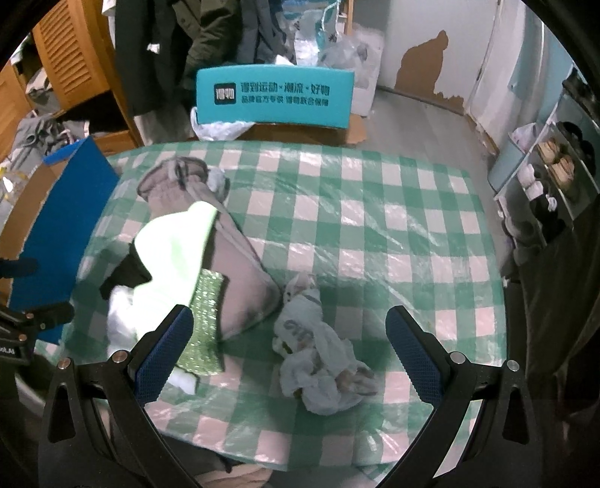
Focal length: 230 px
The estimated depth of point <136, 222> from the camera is 0.279 m.
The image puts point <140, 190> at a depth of 0.226 m.
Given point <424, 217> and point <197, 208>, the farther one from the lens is point <424, 217>.
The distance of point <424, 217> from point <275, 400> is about 0.286 m.
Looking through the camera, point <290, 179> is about 0.312 m away.
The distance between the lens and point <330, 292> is 0.247 m.
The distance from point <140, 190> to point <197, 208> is 0.084 m.
